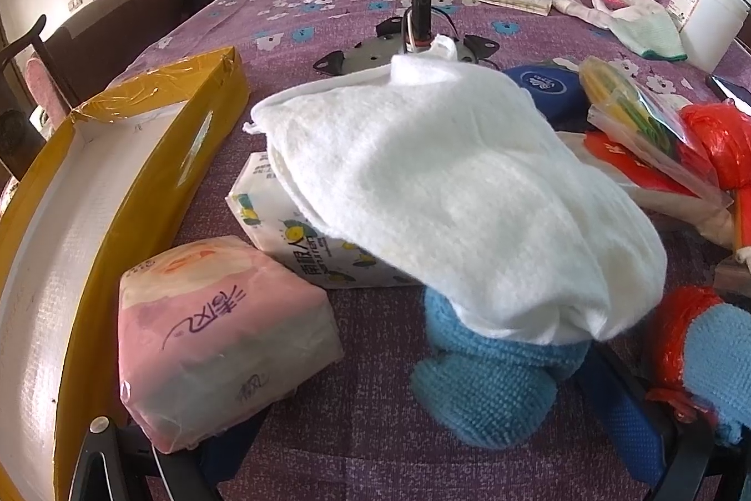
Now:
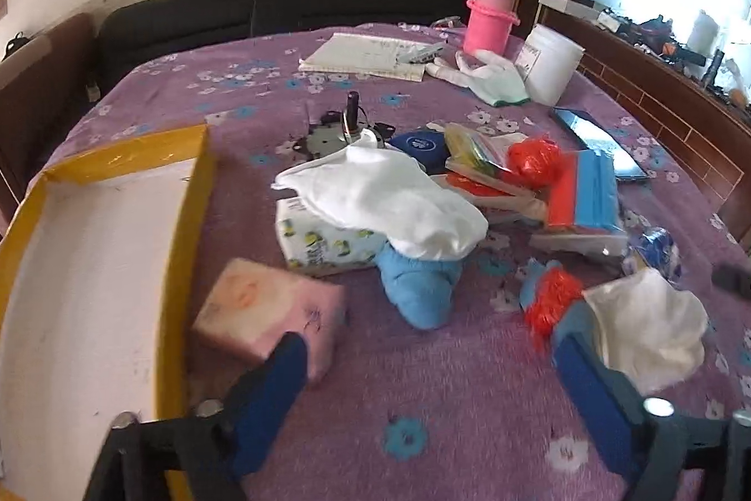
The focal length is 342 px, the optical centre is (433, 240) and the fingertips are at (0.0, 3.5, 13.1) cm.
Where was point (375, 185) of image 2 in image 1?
[414, 133]
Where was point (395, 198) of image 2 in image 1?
[460, 173]
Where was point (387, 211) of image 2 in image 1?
[428, 209]
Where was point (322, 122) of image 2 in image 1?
[378, 32]
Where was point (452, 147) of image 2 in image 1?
[593, 93]
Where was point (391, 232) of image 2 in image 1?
[426, 271]
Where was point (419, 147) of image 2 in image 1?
[540, 87]
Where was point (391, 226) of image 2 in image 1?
[430, 256]
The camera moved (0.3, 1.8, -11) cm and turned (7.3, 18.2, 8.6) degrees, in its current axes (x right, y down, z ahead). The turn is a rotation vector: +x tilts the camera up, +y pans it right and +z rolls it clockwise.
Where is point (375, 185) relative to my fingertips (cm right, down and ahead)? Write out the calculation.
Same point in image 1: (414, 133)
Lens distortion: small
With the camera's turn undone = (414, 133) rotated by (-7.3, -18.2, -8.6) degrees = (288, 186)
Parallax in x = 288 - 375 = -87 px
Pixels from centre = 288 - 433 = -145 px
Depth = (focal length × move right - pixels from centre × move ahead) / parallax = (342 × 0.3 - (-145) × (-11)) / (-87) = (102.6 - 1595) / (-87) = -1492.4 / (-87) = 17.2 cm
Right of the camera = (x - centre x) × depth / focal length = (375 - 433) × 17.2 / 342 = -2.9 cm
Down from the camera = (y - centre y) × depth / focal length = (185 - 240) × 17.2 / 342 = -2.8 cm
From the fingertips = (right, down, depth) - fingertips = (-2.9, -2.8, 17.2) - (0.0, 3.5, 13.1) = (-2.9, -6.3, 4.1) cm
Between the fingers? no
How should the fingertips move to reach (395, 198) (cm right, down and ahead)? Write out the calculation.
Same point in image 1: (460, 173)
Lens distortion: small
With the camera's turn undone = (460, 173) rotated by (-7.3, -18.2, -8.6) degrees = (343, 221)
Parallax in x = 343 - 395 = -52 px
Pixels from centre = 343 - 433 = -90 px
Depth = (focal length × move right - pixels from centre × move ahead) / parallax = (342 × 0.3 - (-90) × (-11)) / (-52) = (102.6 - 990) / (-52) = -887.4 / (-52) = 17.1 cm
Right of the camera = (x - centre x) × depth / focal length = (395 - 433) × 17.1 / 342 = -1.9 cm
Down from the camera = (y - centre y) × depth / focal length = (198 - 240) × 17.1 / 342 = -2.1 cm
From the fingertips = (right, down, depth) - fingertips = (-1.9, -2.1, 17.1) - (0.0, 3.5, 13.1) = (-1.9, -5.6, 4.0) cm
Between the fingers? no
